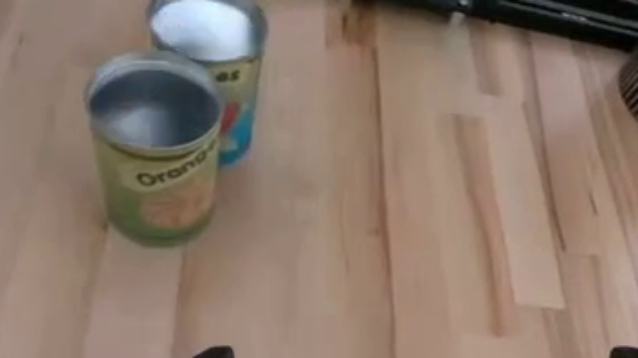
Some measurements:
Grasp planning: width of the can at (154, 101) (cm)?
It measures about 6.3 centimetres.
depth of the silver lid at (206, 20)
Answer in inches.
Somewhere near 13.1 inches.
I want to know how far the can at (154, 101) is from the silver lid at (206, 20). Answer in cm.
Straight line: 6.9 centimetres.
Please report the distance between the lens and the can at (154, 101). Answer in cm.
Looks like 29.5 centimetres.
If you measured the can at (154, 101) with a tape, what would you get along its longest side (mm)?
About 115 millimetres.
